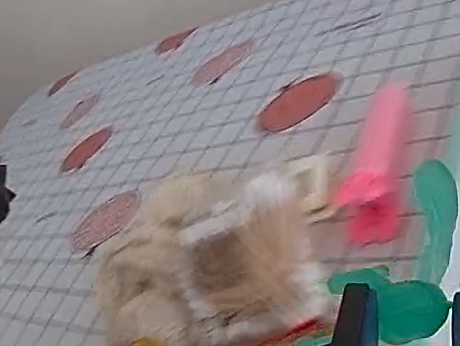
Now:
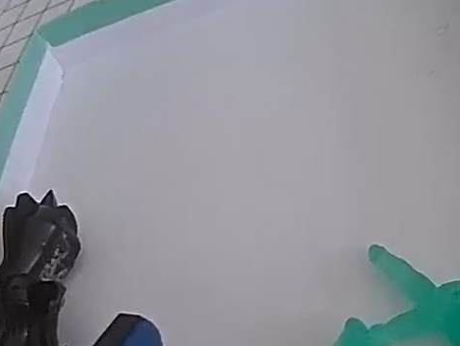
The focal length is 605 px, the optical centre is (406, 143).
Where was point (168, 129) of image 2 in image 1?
out of view
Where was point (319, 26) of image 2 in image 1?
out of view
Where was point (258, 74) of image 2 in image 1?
out of view
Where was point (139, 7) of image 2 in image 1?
out of view
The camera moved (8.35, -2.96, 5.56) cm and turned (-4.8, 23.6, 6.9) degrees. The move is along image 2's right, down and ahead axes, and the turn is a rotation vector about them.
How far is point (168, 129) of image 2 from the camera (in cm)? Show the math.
In image 1: out of view, so can't triangulate
Estimated depth ≈ 23.6 cm
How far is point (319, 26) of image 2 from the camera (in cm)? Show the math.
In image 1: out of view, so can't triangulate
Estimated depth ≈ 25.9 cm
